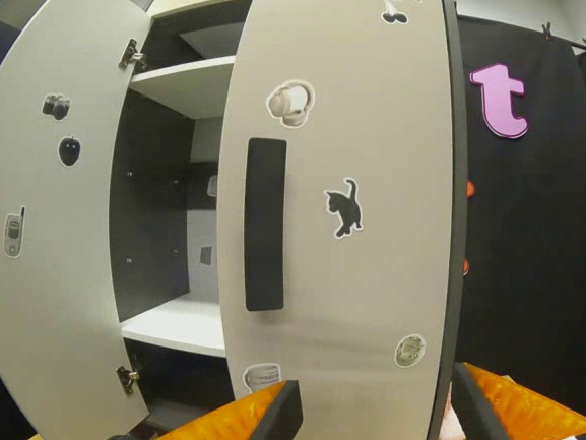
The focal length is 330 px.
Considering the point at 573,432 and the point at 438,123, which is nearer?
the point at 573,432

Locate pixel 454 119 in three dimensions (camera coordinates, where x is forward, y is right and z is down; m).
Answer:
(0.341, 0.190, -0.144)

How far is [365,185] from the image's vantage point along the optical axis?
0.346 m

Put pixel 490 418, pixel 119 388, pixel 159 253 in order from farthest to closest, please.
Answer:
pixel 159 253 → pixel 119 388 → pixel 490 418

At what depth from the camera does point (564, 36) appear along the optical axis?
0.699m

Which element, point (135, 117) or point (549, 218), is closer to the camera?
point (135, 117)

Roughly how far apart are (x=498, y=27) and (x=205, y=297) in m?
1.286

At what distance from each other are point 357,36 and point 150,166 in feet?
1.454

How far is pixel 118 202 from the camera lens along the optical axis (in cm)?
48.9

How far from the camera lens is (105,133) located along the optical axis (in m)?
0.423

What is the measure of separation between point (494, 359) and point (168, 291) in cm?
89.7

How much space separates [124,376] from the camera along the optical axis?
16.83 inches

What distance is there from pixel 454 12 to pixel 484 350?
3.067ft

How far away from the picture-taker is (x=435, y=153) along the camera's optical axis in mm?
343

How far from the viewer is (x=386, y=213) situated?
346mm

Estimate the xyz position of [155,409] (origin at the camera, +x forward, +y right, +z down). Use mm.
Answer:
(490, -296, 400)

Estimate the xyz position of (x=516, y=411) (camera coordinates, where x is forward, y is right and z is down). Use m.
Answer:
(0.073, 0.073, 0.076)

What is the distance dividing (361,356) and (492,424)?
286 mm

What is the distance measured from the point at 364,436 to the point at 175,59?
0.821 metres

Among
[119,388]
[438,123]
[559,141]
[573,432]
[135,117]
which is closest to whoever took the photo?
[573,432]

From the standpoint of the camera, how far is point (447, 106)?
341mm

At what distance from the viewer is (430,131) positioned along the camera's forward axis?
1.127 feet

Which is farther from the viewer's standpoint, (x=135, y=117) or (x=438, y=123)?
(x=135, y=117)
